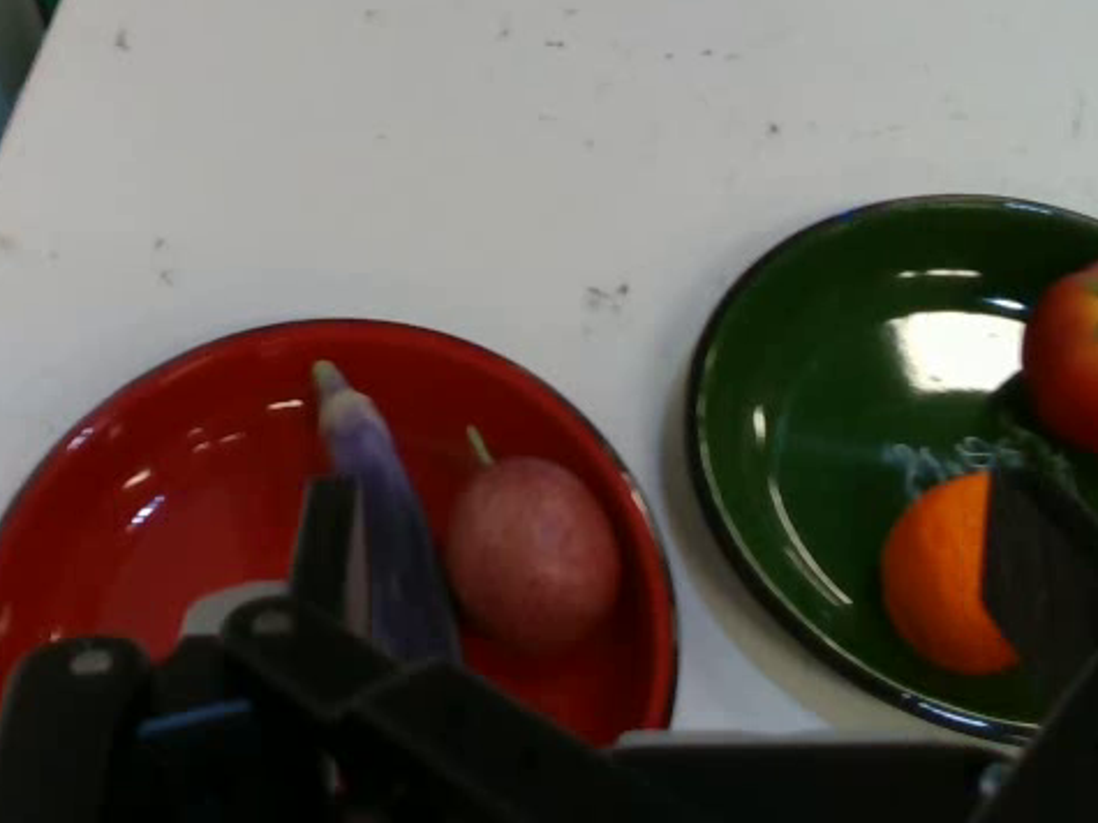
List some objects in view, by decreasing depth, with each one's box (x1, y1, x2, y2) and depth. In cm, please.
- purple eggplant: [312, 361, 460, 661]; 47.2 cm
- orange fruit: [881, 472, 1017, 675]; 46.5 cm
- round pink fruit: [446, 458, 620, 654]; 46.3 cm

